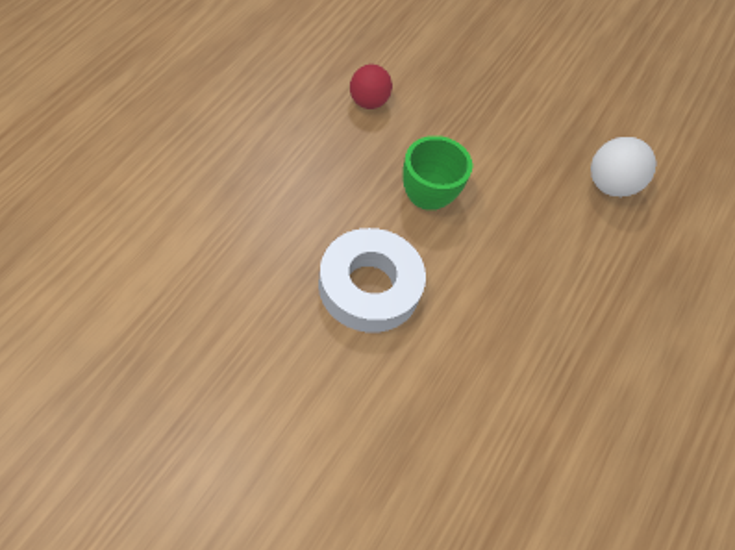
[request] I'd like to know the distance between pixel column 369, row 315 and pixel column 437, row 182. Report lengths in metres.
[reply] 0.132 meters
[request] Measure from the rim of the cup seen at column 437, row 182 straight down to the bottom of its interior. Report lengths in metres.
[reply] 0.030 meters
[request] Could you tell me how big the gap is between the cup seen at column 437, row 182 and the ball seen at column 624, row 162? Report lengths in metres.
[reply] 0.096 meters
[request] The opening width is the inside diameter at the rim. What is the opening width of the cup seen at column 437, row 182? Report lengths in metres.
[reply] 0.040 meters
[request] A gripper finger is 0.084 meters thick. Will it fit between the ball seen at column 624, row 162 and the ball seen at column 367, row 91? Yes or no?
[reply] Yes
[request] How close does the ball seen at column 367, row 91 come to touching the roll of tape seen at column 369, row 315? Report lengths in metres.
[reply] 0.118 meters
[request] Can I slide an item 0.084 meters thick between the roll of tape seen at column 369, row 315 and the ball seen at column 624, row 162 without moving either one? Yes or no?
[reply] Yes
